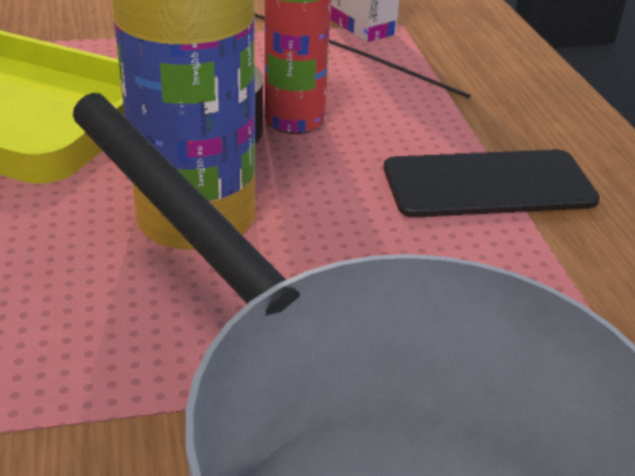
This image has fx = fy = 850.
camera to the phone located at [487, 183] distance pls
No need to be exact. Spell it out.
Answer:
twenty-six inches
Which is nearer to us in this shot, point [297, 395] or point [436, 160]?
Answer:
point [297, 395]
What's the distance to the can located at [296, 45] from the camera position? No need to be exact. Spell it out.
Answer:
twenty-seven inches
If I drew a straight line from the can located at [296, 45] to the phone located at [487, 183], how long would it be? No need to be exact. Spell it out.
Answer:
seven inches
Looking at this photo, is point [228, 452] or point [205, 187] farther from where the picture was taken?
Answer:
point [205, 187]
